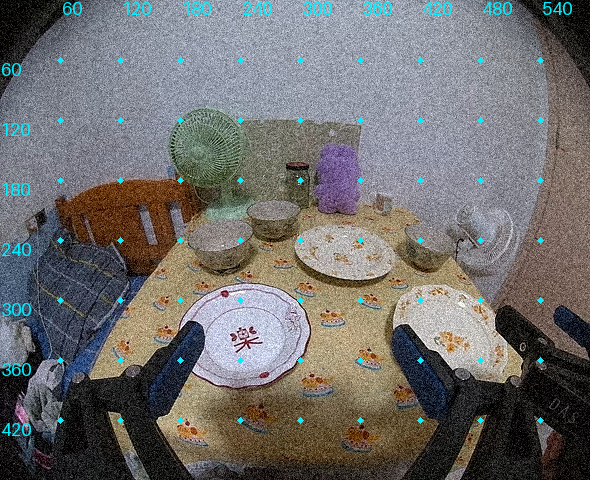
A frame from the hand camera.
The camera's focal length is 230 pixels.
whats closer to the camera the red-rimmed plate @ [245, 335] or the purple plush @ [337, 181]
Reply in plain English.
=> Depth-wise, of the red-rimmed plate @ [245, 335] and the purple plush @ [337, 181], the nearer is the red-rimmed plate.
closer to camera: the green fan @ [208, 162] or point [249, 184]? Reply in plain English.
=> Of the green fan @ [208, 162] and point [249, 184], nearest the camera position is the green fan @ [208, 162].
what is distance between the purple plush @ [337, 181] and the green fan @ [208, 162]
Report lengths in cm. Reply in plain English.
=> The green fan @ [208, 162] lies at a distance from the purple plush @ [337, 181] of about 36.5 cm.
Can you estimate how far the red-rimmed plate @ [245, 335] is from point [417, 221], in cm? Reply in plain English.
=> The distance separating point [417, 221] and the red-rimmed plate @ [245, 335] is roughly 64.0 cm.
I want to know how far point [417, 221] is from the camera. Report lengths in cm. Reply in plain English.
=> Looking through the camera, point [417, 221] is about 66.9 cm away.
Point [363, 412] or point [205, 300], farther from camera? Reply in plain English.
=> Comparing point [205, 300] and point [363, 412], the more distant object is point [205, 300].
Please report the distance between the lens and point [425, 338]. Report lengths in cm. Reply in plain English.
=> The camera is separated from point [425, 338] by 28.7 cm.
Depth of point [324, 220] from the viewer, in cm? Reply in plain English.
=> From the look of it, point [324, 220] is 63.4 cm from the camera.
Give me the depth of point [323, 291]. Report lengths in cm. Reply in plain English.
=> The image puts point [323, 291] at a depth of 38.9 cm.
